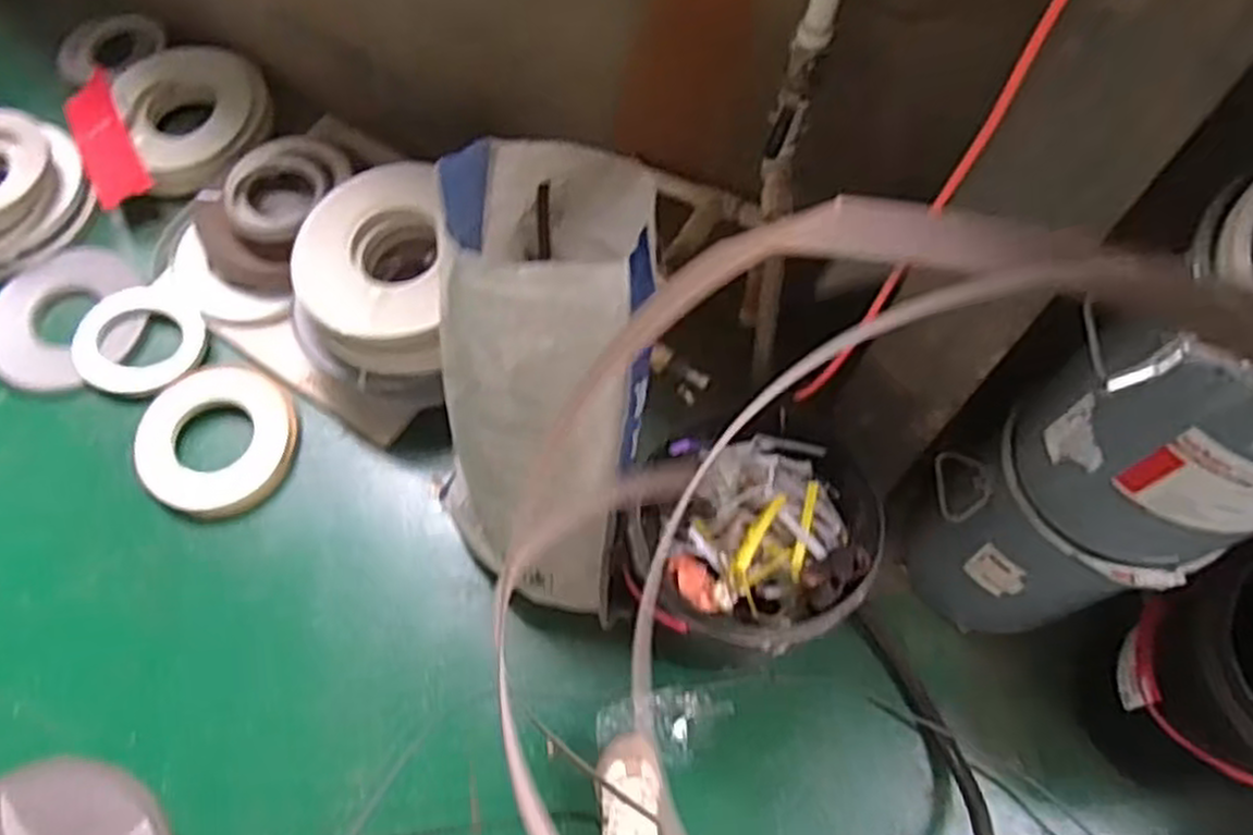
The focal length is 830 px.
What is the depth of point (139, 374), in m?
1.692
